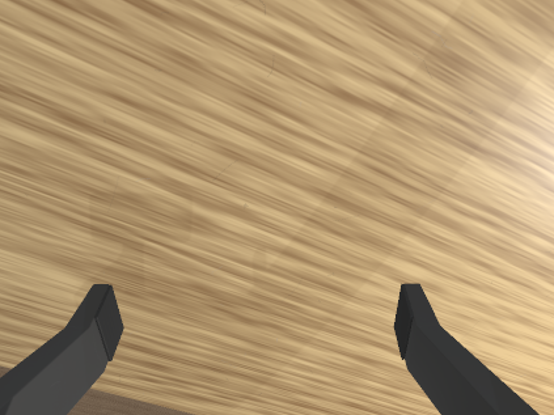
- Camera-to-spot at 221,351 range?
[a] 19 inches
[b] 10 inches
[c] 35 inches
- a
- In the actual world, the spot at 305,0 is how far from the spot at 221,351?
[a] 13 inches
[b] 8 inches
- a
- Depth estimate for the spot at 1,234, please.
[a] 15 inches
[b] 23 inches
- a
